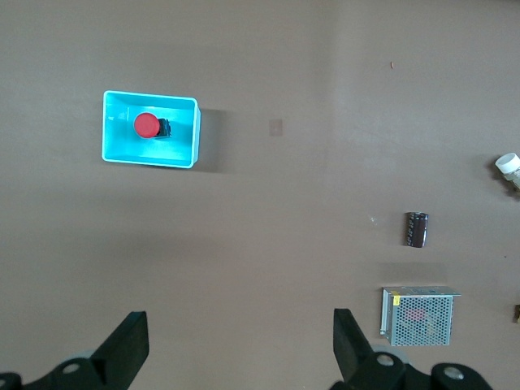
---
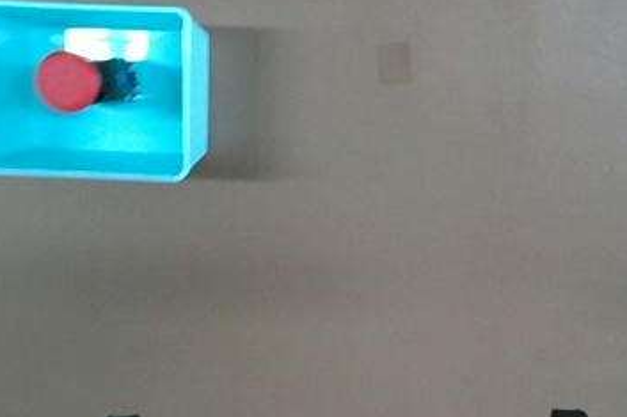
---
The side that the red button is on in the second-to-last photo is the left.
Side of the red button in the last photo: left.
